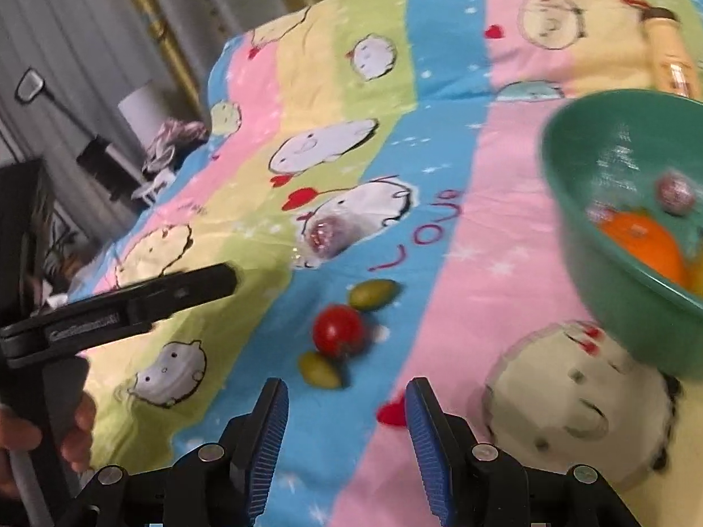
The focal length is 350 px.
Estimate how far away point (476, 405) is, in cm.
15.8
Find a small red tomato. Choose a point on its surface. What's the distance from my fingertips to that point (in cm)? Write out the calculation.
Where the fingertips would meet: pixel (348, 392), depth ≈ 12.9 cm
Small red tomato: pixel (341, 332), depth ≈ 19.7 cm
Ahead = object depth − fingertip depth = 19.7 − 12.9 = 6.8 cm
Right of the fingertips ≈ -0.4 cm
Down from the fingertips ≈ -1.6 cm
Total distance = √(ahead² + right² + down²) = √(6.8² + (-0.4)² + (-1.6)²) = 7.0 cm
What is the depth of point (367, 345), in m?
0.21
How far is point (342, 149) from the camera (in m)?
0.42
